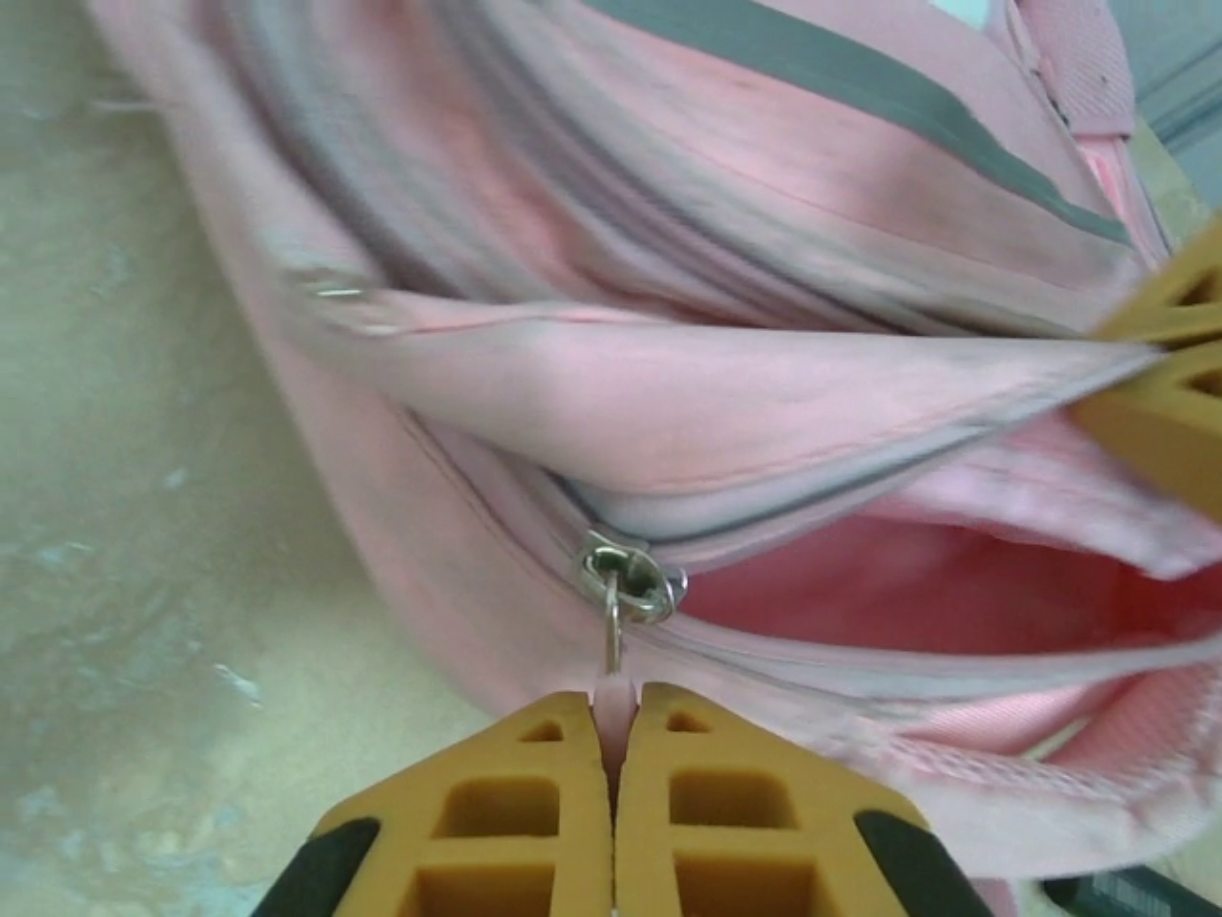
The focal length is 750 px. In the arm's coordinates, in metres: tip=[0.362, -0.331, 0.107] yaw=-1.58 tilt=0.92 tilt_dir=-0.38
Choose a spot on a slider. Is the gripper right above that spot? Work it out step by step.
Slider: at (632, 574)
Where the gripper would land: (449, 744)
Offset right in the image: about -0.002 m
Offset up in the image: about 0.018 m
Image right, in the arm's axes = (cos(yaw), sin(yaw)) = (cos(-1.58), sin(-1.58)) = (-0.009, -1.000)
Image up, in the arm's axes = (-sin(yaw), cos(yaw)) = (1.000, -0.009)
Move = offset right * image right + offset up * image up = -0.002 * (-0.009, -1.000) + 0.018 * (1.000, -0.009) = (0.018, 0.002) m
Target = tip + move = (0.362, -0.331) + (0.018, 0.002) = (0.380, -0.329) m
Distance to move = sqrt(0.018^2 + 0.002^2) = 0.018 m
Lined up (within 0.02 m)? 0.018 < 0.02, so yes
